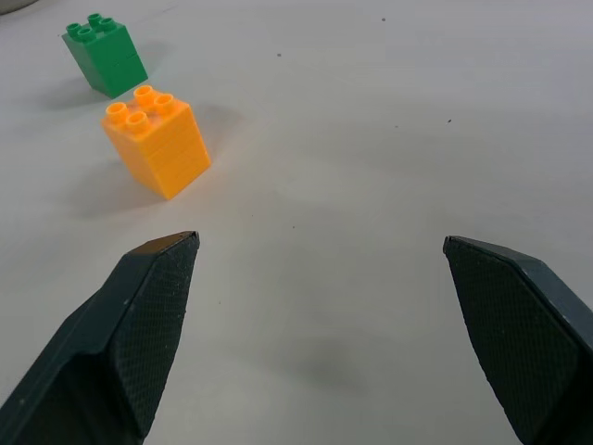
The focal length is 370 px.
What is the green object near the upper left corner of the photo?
It is a green toy building block.
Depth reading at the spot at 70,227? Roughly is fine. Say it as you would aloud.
Seventeen centimetres
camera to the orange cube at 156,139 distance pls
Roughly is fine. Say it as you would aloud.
Sixteen centimetres
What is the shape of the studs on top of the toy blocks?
Round, short cylinders
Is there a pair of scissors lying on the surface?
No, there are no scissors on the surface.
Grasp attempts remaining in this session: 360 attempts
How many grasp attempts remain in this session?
360 attempts
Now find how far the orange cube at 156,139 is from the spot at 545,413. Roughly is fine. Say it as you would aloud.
Sixteen centimetres
